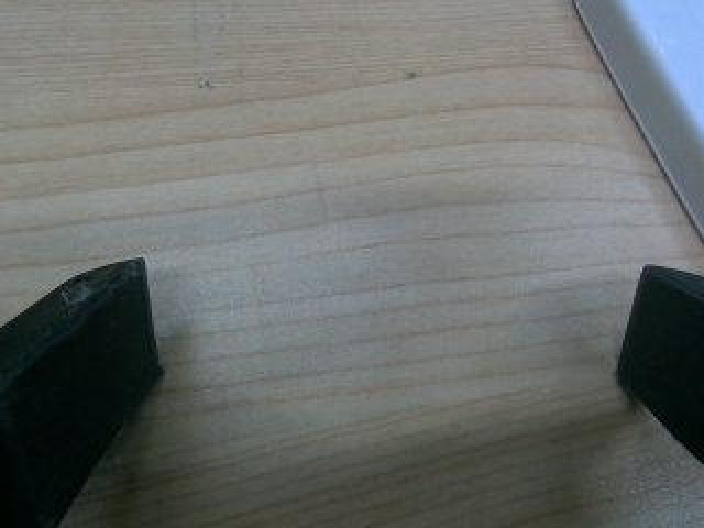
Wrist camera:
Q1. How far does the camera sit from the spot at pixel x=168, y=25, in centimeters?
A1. It's roughly 13.6 centimeters from the lens.

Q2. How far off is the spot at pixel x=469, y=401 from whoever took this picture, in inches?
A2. Estimated at 3.7 inches.

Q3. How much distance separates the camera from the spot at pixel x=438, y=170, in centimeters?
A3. Around 11.6 centimeters.

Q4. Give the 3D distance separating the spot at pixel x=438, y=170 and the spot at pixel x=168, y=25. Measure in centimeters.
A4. Close to 8.9 centimeters.

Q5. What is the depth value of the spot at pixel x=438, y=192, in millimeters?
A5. 114 millimeters.

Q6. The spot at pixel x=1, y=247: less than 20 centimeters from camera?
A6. Yes

